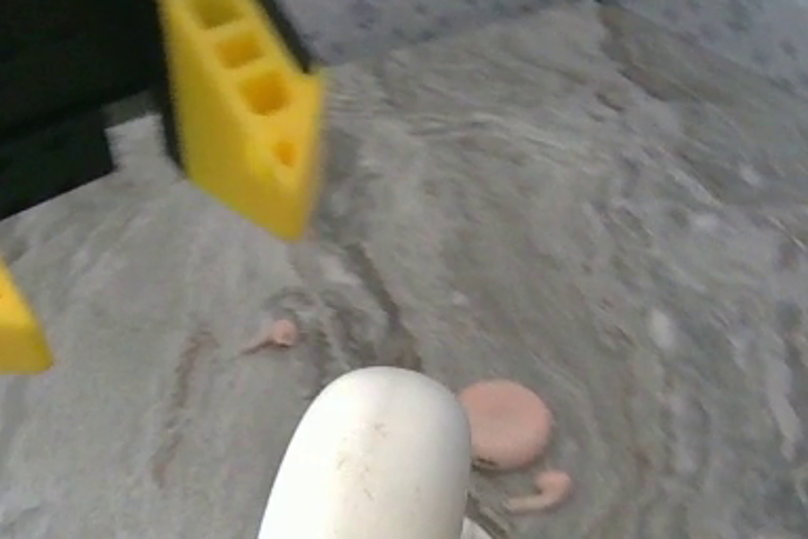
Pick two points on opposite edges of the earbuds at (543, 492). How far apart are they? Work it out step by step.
True size ≈ 2.6 cm
Opposite edges: (523, 512), (564, 473)
Size in pixels = sqrt((564 - 523)^2 + (512 - 473)^2) = 57 px
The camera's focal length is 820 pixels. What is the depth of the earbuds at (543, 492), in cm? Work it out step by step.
Depth = focal length * true size / size in pixels = 820 * 2.6 / 57 = 37.4 cm
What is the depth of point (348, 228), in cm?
56.1
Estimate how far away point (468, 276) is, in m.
0.51
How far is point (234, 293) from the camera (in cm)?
52.0
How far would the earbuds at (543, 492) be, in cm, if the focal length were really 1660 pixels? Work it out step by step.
Depth = focal length * true size / size in pixels = 1660 * 2.6 / 57 = 75.7 cm
